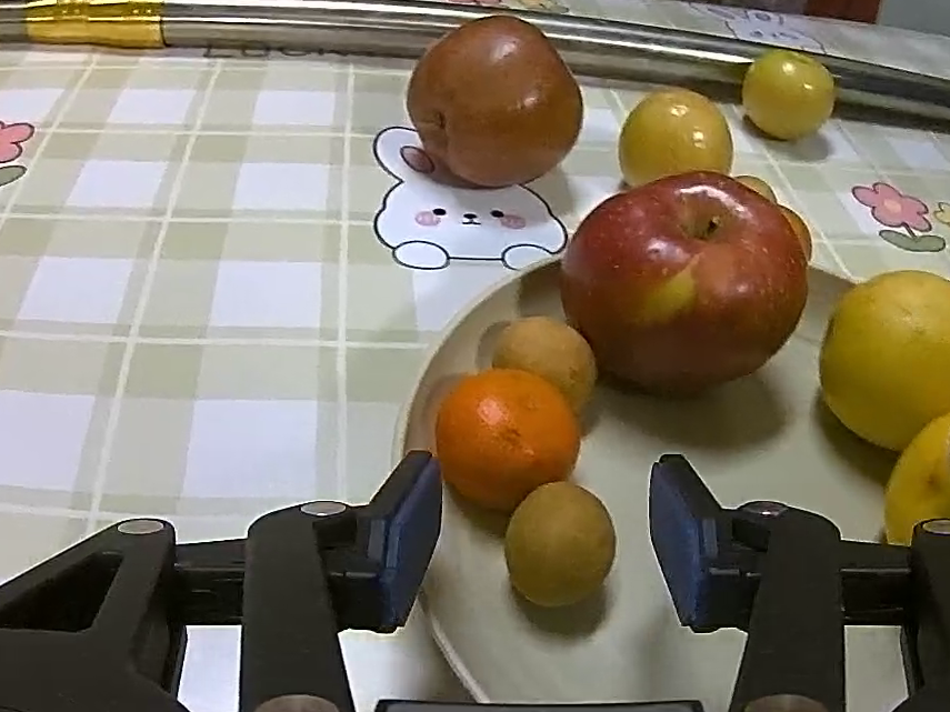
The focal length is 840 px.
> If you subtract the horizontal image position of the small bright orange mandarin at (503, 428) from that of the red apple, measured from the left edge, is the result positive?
yes
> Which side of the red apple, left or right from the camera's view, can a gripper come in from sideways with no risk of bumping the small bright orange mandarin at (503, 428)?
right
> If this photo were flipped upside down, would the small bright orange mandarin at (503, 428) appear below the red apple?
no
